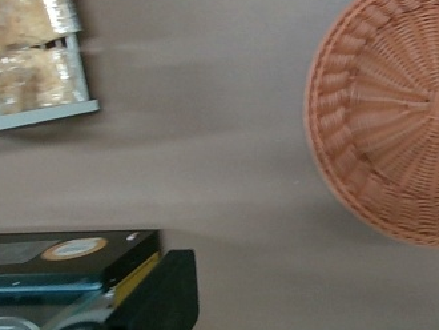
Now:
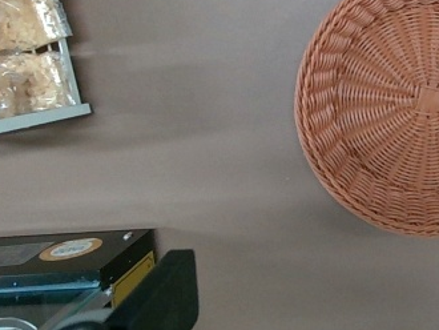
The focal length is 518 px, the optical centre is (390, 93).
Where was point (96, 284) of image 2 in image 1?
[98, 285]
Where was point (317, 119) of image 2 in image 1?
[327, 121]
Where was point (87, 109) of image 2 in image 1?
[94, 106]
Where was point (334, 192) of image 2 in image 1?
[343, 198]
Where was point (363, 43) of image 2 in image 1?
[377, 44]
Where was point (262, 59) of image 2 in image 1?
[273, 58]
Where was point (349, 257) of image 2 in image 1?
[357, 265]
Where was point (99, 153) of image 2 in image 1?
[106, 151]
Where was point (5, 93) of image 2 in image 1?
[13, 89]
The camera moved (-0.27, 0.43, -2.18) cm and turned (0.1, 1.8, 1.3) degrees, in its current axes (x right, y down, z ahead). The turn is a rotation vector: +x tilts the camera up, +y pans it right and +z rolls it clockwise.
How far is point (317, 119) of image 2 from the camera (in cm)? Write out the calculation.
In image 1: (327, 121)
Lens distortion: small
Without the rotation = (327, 121) rotated by (-0.1, -1.8, -1.3) degrees = (311, 124)
Parallax in x = 311 - 317 = -6 px, too small to triangulate
Estimated depth ≈ 57.2 cm
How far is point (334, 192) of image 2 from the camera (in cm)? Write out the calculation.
In image 1: (343, 198)
Lens distortion: small
Without the rotation = (343, 198) rotated by (-0.1, -1.8, -1.3) degrees = (329, 201)
Parallax in y = 201 - 192 = 9 px, too small to triangulate
Estimated depth ≈ 56.6 cm
